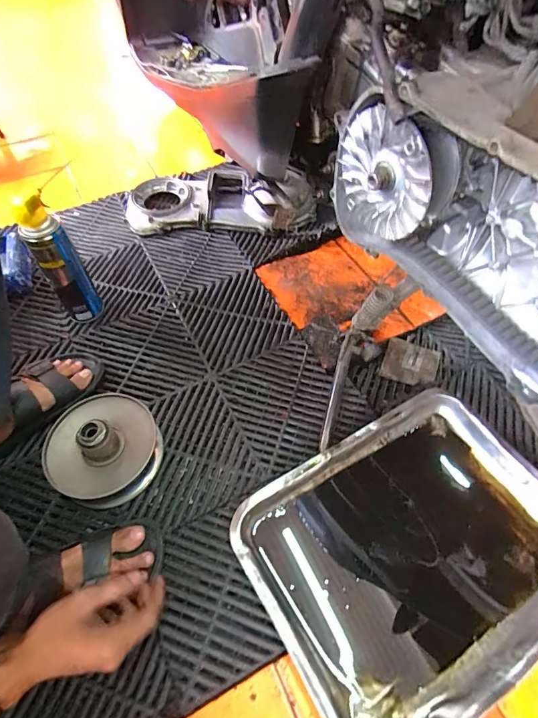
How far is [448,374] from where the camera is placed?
670mm

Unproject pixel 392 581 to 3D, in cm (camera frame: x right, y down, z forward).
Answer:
(33.9, 61.2, 108.3)

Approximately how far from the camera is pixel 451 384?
67.0 cm

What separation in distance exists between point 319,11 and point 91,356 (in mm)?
578

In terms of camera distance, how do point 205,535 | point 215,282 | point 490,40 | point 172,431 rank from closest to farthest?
point 490,40 < point 205,535 < point 172,431 < point 215,282

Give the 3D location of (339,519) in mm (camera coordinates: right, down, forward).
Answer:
(196, 451, 1101)

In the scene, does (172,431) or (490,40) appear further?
(172,431)

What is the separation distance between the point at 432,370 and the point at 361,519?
1.868 ft

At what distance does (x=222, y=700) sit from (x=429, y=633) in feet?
2.73

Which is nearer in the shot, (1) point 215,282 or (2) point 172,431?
(2) point 172,431

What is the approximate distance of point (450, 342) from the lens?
70.0 cm

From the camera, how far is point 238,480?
1.880ft

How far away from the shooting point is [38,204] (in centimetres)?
57.6

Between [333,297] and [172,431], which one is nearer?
[172,431]

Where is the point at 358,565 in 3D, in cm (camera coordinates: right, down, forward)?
(26.4, 61.4, 116.6)

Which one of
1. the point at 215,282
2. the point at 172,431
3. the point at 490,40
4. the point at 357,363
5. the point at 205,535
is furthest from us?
the point at 215,282

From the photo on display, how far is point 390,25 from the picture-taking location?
0.46 metres

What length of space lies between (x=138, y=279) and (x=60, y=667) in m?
0.63

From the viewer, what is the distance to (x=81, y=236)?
871mm

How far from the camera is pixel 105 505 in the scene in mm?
540

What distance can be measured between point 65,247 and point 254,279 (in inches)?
13.45

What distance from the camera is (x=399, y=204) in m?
0.43

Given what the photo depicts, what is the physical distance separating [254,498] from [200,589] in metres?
0.13
